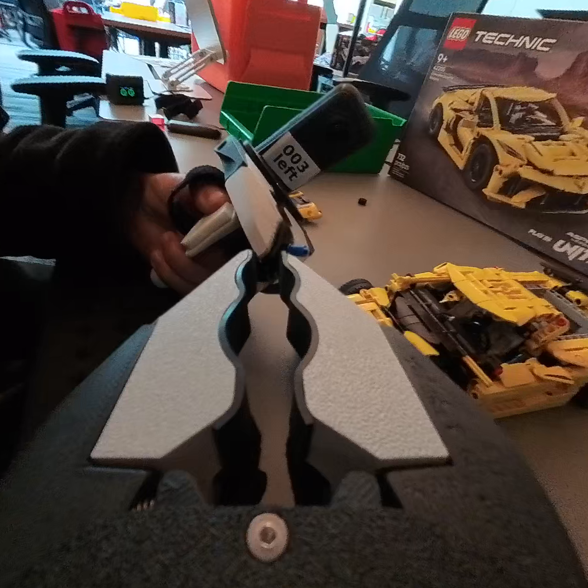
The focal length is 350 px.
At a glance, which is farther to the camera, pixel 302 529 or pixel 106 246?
pixel 106 246

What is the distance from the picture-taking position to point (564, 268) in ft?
1.655

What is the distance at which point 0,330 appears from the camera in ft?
0.721

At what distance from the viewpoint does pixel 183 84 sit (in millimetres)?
1142

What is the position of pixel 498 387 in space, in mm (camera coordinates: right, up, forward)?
(128, -59, 231)

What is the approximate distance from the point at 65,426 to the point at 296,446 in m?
0.165

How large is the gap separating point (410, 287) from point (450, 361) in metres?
0.071

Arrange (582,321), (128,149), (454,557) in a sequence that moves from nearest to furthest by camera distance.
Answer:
1. (454,557)
2. (128,149)
3. (582,321)

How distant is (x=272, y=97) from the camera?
0.726 meters

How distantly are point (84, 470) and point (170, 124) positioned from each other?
0.757 metres

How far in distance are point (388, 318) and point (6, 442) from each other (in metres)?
0.241

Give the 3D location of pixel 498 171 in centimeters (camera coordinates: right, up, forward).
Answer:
(30.7, 18.7, 55.6)

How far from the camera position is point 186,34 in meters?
2.401

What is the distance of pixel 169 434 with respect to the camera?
0.218 feet

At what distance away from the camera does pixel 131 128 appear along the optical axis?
270 mm

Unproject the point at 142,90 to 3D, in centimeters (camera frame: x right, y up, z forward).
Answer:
(-35.4, 47.0, 79.8)

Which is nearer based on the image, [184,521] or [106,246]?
[184,521]

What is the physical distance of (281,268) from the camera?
5.04 inches

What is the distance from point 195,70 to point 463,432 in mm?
1168

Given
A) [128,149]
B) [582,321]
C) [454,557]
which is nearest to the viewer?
[454,557]

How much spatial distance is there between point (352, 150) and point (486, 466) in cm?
24.7

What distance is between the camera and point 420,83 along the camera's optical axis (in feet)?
3.938
